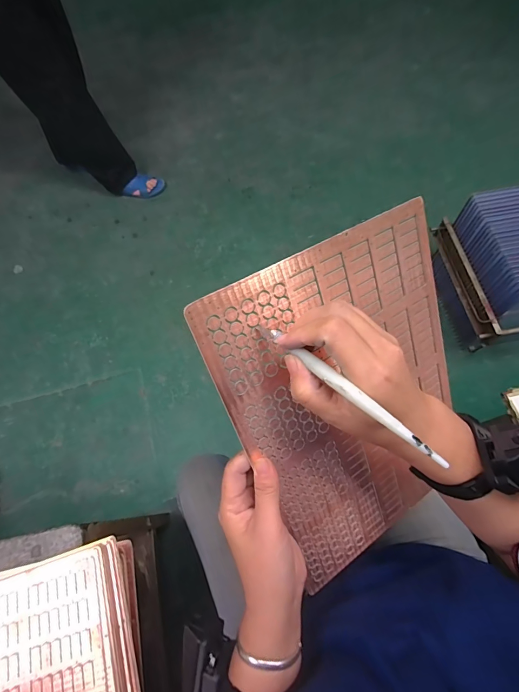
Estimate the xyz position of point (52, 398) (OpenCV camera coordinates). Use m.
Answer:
(-0.654, 0.167, 1.127)

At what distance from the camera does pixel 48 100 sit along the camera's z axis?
1.092 m

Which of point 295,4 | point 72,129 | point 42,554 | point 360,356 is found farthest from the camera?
point 295,4

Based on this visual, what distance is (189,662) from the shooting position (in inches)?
11.98

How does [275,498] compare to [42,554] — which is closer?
[275,498]

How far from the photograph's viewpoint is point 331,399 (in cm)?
24.4

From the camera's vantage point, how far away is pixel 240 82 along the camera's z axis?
1694mm

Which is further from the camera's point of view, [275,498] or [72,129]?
[72,129]

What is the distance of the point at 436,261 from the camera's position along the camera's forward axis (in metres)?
1.161

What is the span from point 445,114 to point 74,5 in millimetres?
1885

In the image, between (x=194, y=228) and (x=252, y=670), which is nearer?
(x=252, y=670)

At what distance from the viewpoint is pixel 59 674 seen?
38.8cm

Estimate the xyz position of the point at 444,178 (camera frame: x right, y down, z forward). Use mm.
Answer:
(721, -652, 1389)

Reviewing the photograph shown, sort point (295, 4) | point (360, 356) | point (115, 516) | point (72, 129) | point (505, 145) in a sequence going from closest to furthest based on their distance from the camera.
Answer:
point (360, 356) → point (115, 516) → point (72, 129) → point (505, 145) → point (295, 4)

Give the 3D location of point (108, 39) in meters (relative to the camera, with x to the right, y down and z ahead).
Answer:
(-0.747, -1.517, 1.764)

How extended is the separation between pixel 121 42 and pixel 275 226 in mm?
1344

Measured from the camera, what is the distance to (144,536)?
81.7 cm

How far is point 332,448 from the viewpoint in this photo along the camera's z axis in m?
0.341

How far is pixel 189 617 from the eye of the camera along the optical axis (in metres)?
0.830

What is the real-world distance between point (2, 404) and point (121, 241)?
2.267 ft

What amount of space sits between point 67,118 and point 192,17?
1234 mm

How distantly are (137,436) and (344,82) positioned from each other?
1715mm

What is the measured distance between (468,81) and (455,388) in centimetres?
127.4
